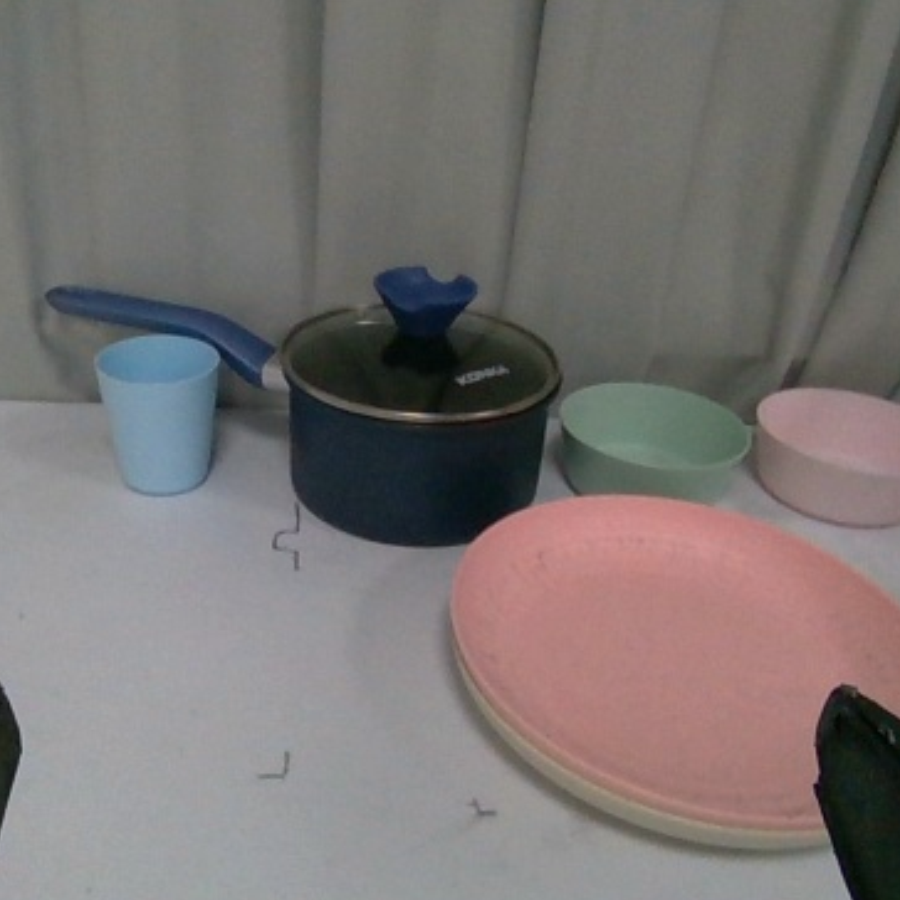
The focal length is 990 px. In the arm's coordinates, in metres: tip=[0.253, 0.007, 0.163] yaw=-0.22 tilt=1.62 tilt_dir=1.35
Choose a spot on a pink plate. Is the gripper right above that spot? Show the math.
Pink plate: at (656, 646)
Where the gripper would land: below the image
Error right in the image ≈ 0.178 m
Error up in the image ≈ 0.322 m
Image right, in the arm's axes = (cos(yaw), sin(yaw)) = (cos(-0.22), sin(-0.22)) = (0.976, -0.218)
Image up, in the arm's axes = (-sin(yaw), cos(yaw)) = (0.218, 0.976)
Move = error right * image right + error up * image up = 0.178 * (0.976, -0.218) + 0.322 * (0.218, 0.976) = (0.244, 0.275) m
Target = tip + move = (0.253, 0.007) + (0.244, 0.275) = (0.497, 0.282) m
Length of the move = sqrt(0.244^2 + 0.275^2) = 0.368 m
Lined up (within 0.02 m)? 0.368 >= 0.02, so no
